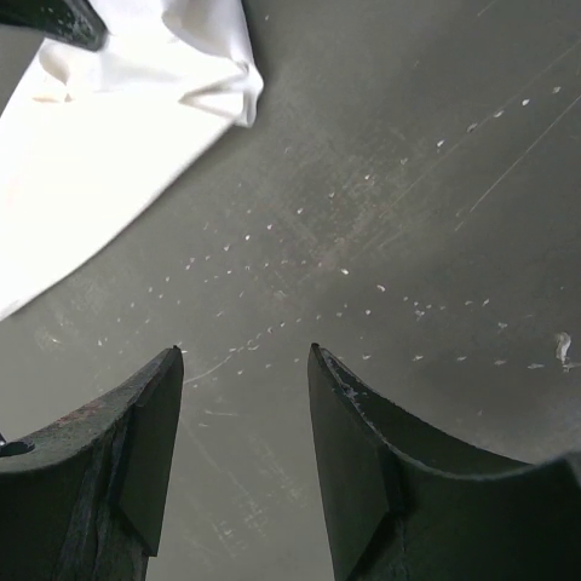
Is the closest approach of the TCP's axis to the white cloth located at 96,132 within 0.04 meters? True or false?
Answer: false
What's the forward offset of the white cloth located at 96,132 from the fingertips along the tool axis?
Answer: about 131 millimeters
